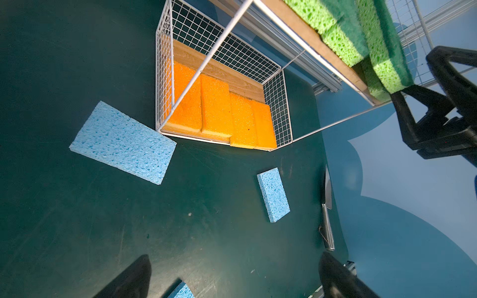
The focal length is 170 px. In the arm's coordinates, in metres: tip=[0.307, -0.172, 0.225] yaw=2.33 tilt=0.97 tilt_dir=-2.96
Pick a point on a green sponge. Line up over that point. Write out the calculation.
Green sponge: pixel (386, 55)
Where the gripper would land: (149, 228)
Offset right in the picture ≈ 0.132 m
Offset up in the picture ≈ 0.160 m
Picture right, in the arm's axes = (cos(yaw), sin(yaw)) = (cos(2.33), sin(2.33)) = (-0.688, 0.725)
Picture up, in the arm's axes = (-sin(yaw), cos(yaw)) = (-0.725, -0.688)
Move = offset right × picture right + offset up × picture up = 0.132 × (-0.688, 0.725) + 0.160 × (-0.725, -0.688) = (-0.207, -0.014) m
Goal = tip + move = (0.307, -0.172) + (-0.207, -0.014) = (0.100, -0.186) m
Length of the move = √((-0.207)² + (-0.014)²) = 0.207 m
Lined up before the move (within 0.02 m)? 0.207 ≥ 0.02, so no
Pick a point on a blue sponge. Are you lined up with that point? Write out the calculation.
Blue sponge: pixel (113, 140)
Where the gripper would land: (149, 228)
Offset right in the picture ≈ -0.066 m
Offset up in the picture ≈ 0.114 m
Picture right, in the arm's axes = (cos(yaw), sin(yaw)) = (cos(2.33), sin(2.33)) = (-0.688, 0.725)
Picture up, in the arm's axes = (-sin(yaw), cos(yaw)) = (-0.725, -0.688)
Move = offset right × picture right + offset up × picture up = -0.066 × (-0.688, 0.725) + 0.114 × (-0.725, -0.688) = (-0.037, -0.126) m
Goal = tip + move = (0.307, -0.172) + (-0.037, -0.126) = (0.270, -0.298) m
Length of the move = √((-0.037)² + (-0.126)²) = 0.131 m
Lined up (within 0.02 m)? 0.131 ≥ 0.02, so no
